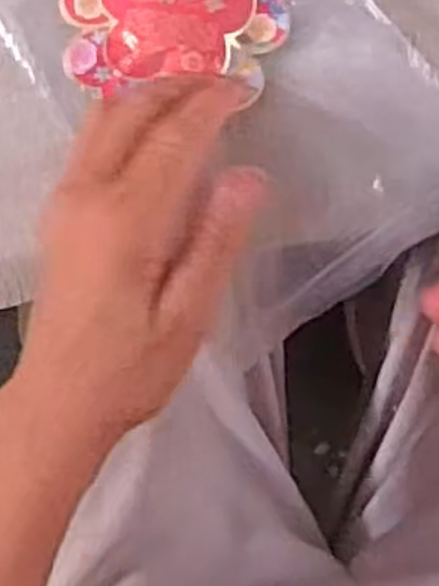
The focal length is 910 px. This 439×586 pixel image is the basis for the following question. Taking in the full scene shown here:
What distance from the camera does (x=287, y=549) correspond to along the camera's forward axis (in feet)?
1.53

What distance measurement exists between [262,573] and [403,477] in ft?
0.29

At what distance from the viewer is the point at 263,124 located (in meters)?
0.39

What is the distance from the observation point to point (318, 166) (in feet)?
1.28

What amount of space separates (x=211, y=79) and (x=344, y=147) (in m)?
0.08

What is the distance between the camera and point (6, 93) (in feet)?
1.27

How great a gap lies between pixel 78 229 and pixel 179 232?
3.5 cm

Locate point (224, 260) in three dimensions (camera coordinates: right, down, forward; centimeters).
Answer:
(0.2, -1.2, 31.9)

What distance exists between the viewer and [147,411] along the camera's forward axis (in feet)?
1.05

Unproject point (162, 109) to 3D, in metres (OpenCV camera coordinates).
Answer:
(-0.021, -0.067, 0.329)

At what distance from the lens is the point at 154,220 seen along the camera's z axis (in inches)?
12.05

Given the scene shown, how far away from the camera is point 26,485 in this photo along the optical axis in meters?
0.32

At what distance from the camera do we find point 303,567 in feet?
1.53

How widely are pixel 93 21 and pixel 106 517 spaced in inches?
8.81

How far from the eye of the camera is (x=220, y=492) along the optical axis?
1.487 ft

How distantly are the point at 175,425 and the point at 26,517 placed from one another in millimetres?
126

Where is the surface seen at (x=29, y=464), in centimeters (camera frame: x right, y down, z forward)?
(-6.6, 5.8, 31.8)

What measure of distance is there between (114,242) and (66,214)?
0.02 meters
